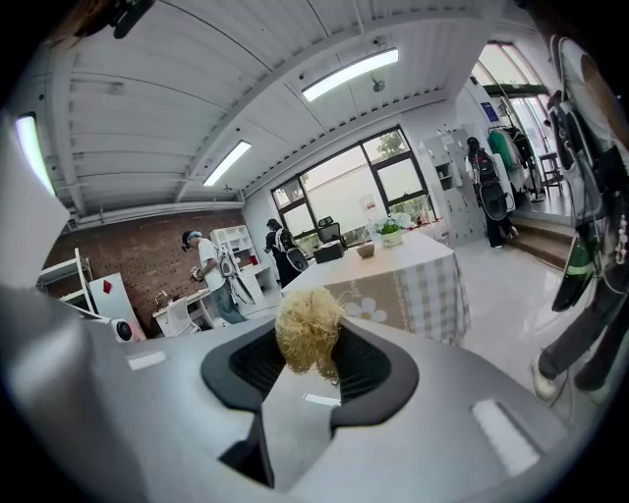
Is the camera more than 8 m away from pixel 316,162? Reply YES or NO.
NO
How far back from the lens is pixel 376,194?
~2.99 m
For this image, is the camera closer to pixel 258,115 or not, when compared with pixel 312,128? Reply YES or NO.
YES
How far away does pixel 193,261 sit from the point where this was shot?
~2.70 m
